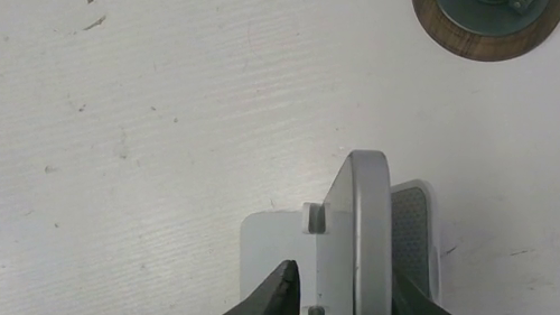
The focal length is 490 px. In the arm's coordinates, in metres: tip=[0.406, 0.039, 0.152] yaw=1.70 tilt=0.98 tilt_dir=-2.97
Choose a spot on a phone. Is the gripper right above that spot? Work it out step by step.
Phone: pixel (371, 267)
Spot straight below the gripper: (338, 272)
Offset right in the picture ≈ 0.011 m
Offset up in the picture ≈ 0.002 m
Picture right, in the arm's axes = (cos(yaw), sin(yaw)) = (cos(1.70), sin(1.70)) = (-0.129, 0.992)
Picture up, in the arm's axes = (-sin(yaw), cos(yaw)) = (-0.992, -0.129)
Move = offset right × picture right + offset up × picture up = 0.011 × (-0.129, 0.992) + 0.002 × (-0.992, -0.129) = (-0.003, 0.011) m
New position = tip + move = (0.406, 0.039) + (-0.003, 0.011) = (0.403, 0.050) m
Distance to move = √((-0.003)² + 0.011²) = 0.011 m
Lined up (within 0.02 m)? 0.011 < 0.02, so yes
